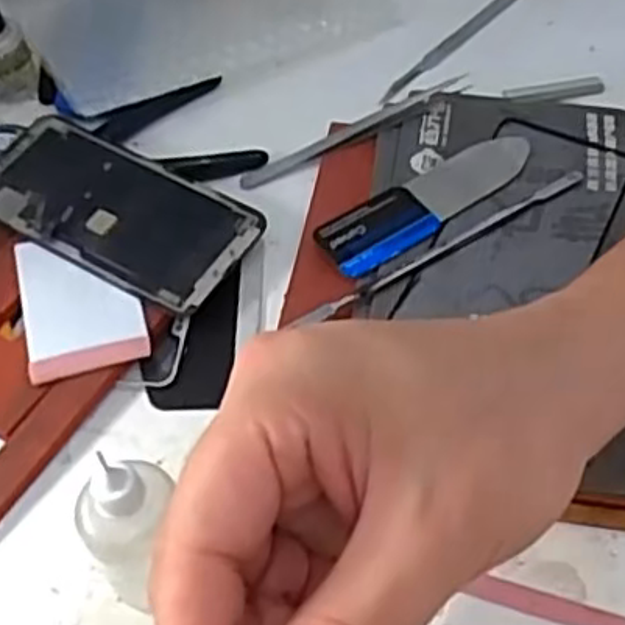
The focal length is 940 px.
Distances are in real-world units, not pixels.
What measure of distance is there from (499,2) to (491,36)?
0.115 ft

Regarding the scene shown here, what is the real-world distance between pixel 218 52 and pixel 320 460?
1.156 ft

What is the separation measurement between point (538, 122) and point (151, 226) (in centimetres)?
20.4

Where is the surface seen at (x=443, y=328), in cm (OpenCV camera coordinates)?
(3.1, 0.4, 21.8)

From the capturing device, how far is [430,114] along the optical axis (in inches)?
18.98

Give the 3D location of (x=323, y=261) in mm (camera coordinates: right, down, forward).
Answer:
(6, -24, 434)

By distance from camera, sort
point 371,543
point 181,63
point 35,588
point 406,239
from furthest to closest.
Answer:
point 181,63
point 406,239
point 35,588
point 371,543

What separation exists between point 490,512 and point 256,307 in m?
0.251

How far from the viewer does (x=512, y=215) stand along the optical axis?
1.444ft

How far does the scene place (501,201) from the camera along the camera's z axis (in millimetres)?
445

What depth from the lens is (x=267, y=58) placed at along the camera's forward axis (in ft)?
1.687

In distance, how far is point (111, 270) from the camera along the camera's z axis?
43.5 cm

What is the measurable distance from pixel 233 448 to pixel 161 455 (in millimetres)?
212

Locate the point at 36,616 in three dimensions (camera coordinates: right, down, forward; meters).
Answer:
(-0.103, 0.114, 0.364)

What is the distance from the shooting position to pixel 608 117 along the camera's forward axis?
47.9cm

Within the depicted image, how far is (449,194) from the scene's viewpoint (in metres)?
0.450

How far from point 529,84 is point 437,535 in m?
0.365

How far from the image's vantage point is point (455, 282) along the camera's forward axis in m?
0.428

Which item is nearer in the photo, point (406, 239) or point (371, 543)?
point (371, 543)

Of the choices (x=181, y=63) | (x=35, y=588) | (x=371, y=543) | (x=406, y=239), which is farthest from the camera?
(x=181, y=63)

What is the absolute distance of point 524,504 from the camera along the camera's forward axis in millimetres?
201
